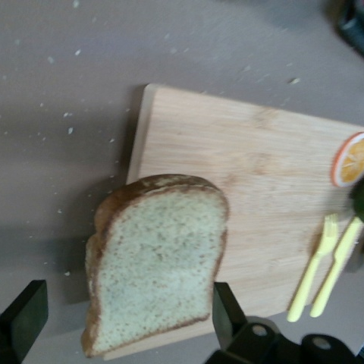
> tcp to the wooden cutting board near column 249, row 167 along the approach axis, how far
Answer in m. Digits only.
0.082
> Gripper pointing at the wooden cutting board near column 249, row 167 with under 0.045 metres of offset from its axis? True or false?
False.
